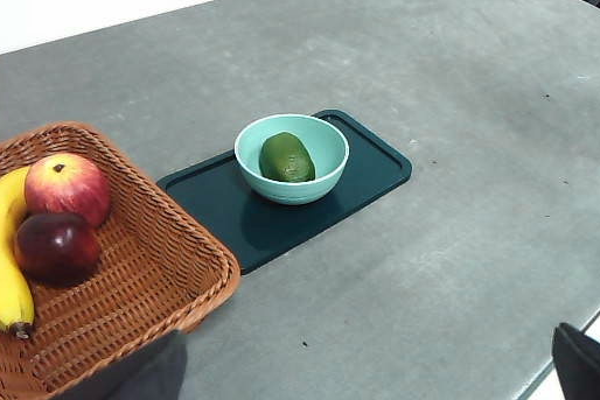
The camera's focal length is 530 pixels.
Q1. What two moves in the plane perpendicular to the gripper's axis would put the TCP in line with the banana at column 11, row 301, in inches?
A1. 11.2 to the left, then 5.5 down

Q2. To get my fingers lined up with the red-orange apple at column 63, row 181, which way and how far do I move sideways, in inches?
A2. 10.8 to the left

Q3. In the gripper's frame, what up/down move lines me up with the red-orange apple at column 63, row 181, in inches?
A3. 2.7 down

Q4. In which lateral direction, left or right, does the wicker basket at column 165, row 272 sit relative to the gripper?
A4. left

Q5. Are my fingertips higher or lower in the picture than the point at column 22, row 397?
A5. higher

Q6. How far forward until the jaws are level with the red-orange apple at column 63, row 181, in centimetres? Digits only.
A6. 34.8

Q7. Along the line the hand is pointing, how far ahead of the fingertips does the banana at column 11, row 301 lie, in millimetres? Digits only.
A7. 262

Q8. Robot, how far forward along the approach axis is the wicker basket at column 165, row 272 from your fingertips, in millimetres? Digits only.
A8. 338

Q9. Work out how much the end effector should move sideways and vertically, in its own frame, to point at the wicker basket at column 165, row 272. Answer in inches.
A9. 7.6 to the left, then 6.0 down

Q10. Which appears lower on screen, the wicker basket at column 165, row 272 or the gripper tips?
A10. the gripper tips

